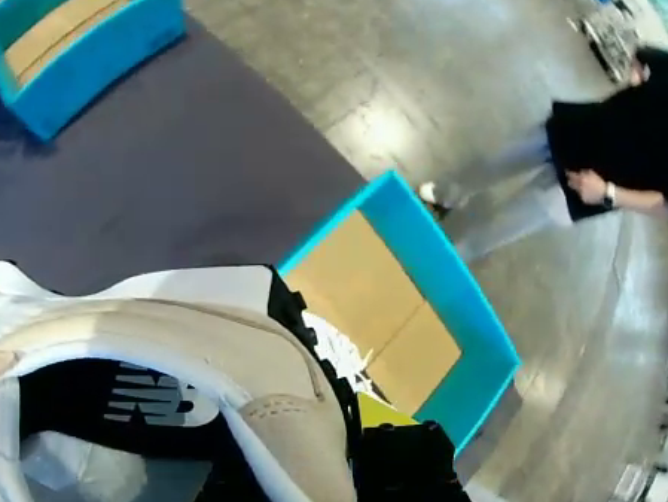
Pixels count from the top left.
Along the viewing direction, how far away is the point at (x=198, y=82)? about 42.1 cm
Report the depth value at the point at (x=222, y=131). about 43.0 cm
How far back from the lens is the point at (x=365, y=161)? about 141.6 cm
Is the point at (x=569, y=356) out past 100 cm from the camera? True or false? true
